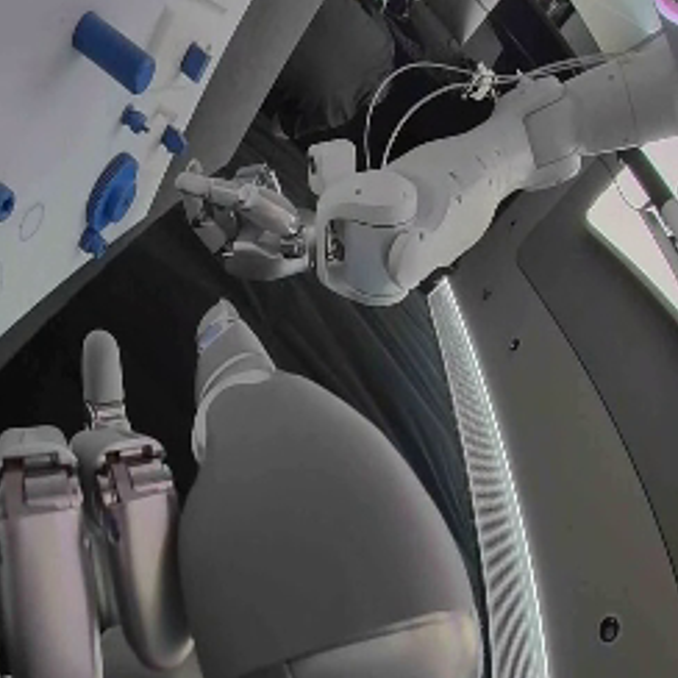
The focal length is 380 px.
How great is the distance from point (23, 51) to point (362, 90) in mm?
1511

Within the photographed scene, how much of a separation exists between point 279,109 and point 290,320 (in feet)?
2.641

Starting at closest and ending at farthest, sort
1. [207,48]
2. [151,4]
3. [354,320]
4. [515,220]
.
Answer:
[151,4], [207,48], [354,320], [515,220]

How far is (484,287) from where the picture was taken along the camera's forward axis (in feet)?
9.170

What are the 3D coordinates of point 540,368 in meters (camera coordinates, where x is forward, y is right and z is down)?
(1.939, 1.088, 0.097)

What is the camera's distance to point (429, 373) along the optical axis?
2182 mm

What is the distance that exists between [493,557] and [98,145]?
5.491 feet

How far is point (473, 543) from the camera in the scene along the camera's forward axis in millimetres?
1487

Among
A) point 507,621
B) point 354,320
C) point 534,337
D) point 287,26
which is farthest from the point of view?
point 534,337

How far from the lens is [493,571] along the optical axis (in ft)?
4.545

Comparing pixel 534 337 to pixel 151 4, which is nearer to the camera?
pixel 151 4

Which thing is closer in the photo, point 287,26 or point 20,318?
point 20,318

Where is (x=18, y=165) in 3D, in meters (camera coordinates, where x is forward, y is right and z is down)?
(0.122, -0.139, -0.071)

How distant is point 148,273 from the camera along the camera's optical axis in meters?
0.781

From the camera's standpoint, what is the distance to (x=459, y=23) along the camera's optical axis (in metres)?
1.428

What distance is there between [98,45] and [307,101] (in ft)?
4.705

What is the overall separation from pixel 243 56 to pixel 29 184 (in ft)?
1.246

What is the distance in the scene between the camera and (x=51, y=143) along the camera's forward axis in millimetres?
141

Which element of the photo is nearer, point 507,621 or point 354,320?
point 507,621

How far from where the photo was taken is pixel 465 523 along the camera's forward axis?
150.9 centimetres

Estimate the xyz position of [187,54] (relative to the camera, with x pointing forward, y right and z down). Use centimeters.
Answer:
(25.3, -10.5, -18.6)

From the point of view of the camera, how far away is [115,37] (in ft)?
0.398

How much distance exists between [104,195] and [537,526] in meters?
1.709
